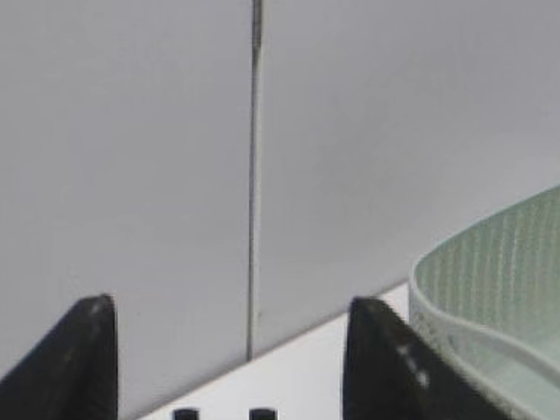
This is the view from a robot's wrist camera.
Q: What's the depth to pixel (287,419) in inches?
A: Somewhere near 14.9 in.
Q: how far away is pixel (82,318) from the camera in this shot
Report lengths in inches.
A: It's 4.2 in away.
Q: What's the camera depth reading for pixel (58,392) in inches?
A: 3.4 in.
Q: Going by depth from the camera, is pixel (212,311) the nearer one relative to pixel (225,44)? Write 1 for yes and 0 for no.
A: 0
